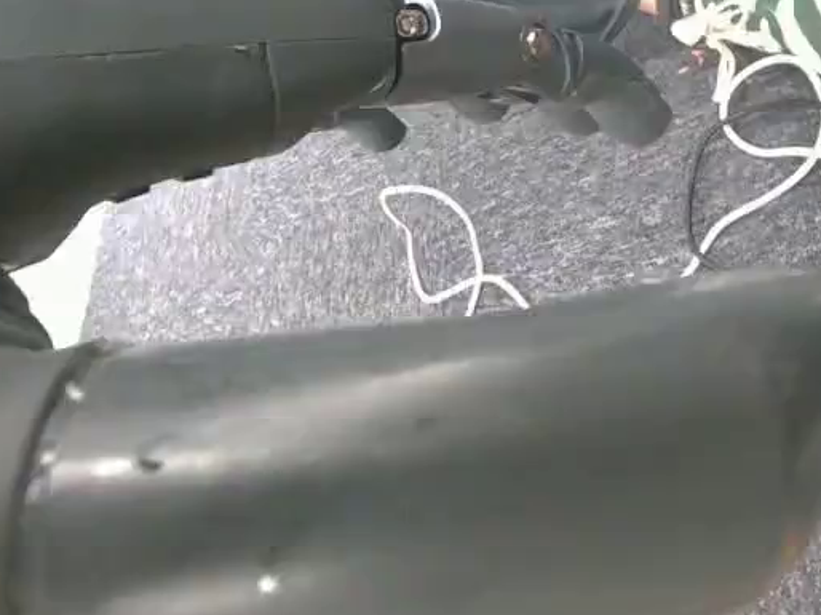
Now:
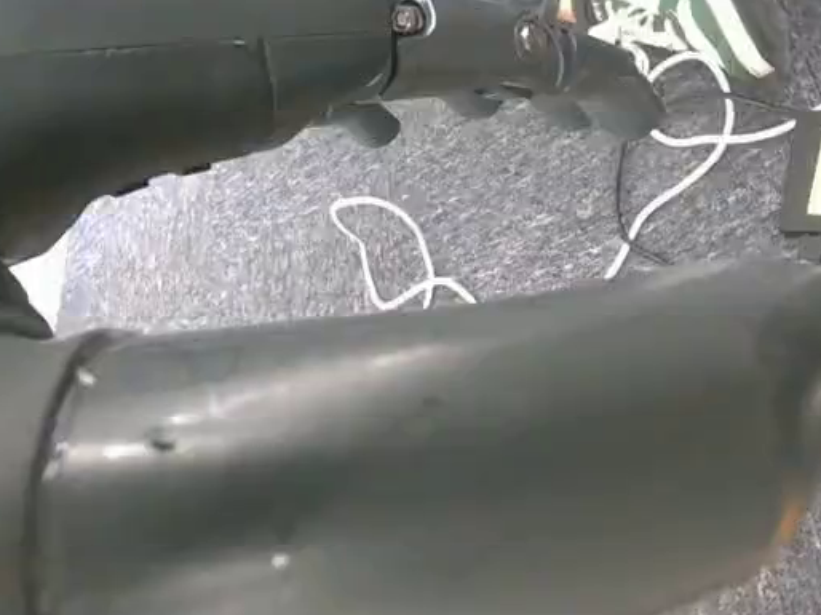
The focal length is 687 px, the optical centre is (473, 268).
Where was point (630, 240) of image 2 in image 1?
[700, 253]
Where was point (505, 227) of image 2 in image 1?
[563, 227]
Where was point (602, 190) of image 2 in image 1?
[673, 197]
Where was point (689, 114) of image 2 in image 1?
[776, 122]
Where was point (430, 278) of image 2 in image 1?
[478, 274]
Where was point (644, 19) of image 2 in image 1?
[737, 17]
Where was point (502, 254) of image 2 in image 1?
[557, 256]
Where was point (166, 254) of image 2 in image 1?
[204, 223]
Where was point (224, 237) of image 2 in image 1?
[264, 211]
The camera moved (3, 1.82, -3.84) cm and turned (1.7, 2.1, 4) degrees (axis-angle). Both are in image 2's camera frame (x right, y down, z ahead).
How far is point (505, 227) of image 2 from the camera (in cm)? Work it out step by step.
In image 1: (563, 227)
Lens distortion: small
With the camera's turn undone = (563, 227) rotated by (-1.7, -2.1, -4) degrees = (535, 242)
Shift in x = 535 - 505 = 30 px
Pixels from centre = 535 - 473 = 62 px
Depth = (focal length * move right - pixels from centre * move ahead) / shift = (687 * 3 - 62 * (-3.84)) / 30 = (2061 - (-238.08)) / 30 = 2299.08 / 30 = 76.6 cm
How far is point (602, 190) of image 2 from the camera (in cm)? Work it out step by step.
In image 1: (673, 197)
Lens distortion: small
With the camera's turn undone = (673, 197) rotated by (-1.7, -2.1, -4) degrees = (641, 205)
Shift in x = 641 - 602 = 39 px
Pixels from centre = 641 - 473 = 168 px
Depth = (focal length * move right - pixels from centre * move ahead) / shift = (687 * 3 - 168 * (-3.84)) / 39 = (2061 - (-645.12)) / 39 = 2706.12 / 39 = 69.4 cm
